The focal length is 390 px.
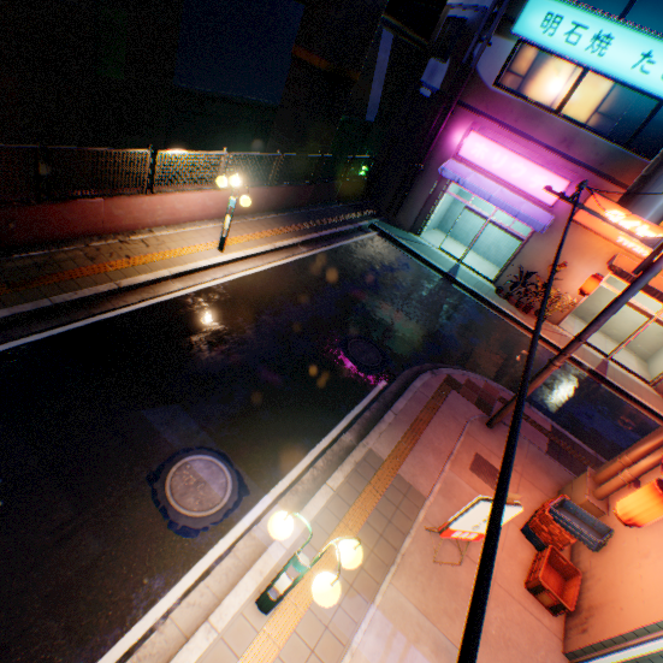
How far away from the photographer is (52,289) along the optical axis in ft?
25.6

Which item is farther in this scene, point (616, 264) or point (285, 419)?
point (616, 264)

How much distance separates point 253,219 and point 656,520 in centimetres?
1313

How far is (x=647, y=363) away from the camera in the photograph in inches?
719

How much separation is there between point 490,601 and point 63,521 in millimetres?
6773

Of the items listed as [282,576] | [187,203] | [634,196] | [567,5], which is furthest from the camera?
[567,5]

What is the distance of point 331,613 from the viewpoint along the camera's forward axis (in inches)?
216

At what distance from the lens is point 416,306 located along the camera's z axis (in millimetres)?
14212

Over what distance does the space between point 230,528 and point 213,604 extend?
1.01 meters

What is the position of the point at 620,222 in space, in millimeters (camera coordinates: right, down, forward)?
(10994, -4188, 14976)

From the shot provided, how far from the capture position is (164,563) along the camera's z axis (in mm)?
5291

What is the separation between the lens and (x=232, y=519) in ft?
20.0

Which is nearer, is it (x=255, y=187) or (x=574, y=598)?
(x=574, y=598)

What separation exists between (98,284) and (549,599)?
35.3ft

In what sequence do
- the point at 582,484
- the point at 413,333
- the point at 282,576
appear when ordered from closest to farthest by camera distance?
the point at 282,576
the point at 582,484
the point at 413,333

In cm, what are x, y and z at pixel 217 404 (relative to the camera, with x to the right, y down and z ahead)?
(-227, 145, 757)

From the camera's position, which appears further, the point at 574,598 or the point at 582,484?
the point at 582,484

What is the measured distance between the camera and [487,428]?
396 inches

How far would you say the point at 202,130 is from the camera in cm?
2611

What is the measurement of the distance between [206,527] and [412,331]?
8757 millimetres

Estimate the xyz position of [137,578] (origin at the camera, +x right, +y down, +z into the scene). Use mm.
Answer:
(-2574, 3267, 5054)

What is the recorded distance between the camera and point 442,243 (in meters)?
19.2

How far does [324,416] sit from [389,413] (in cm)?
162
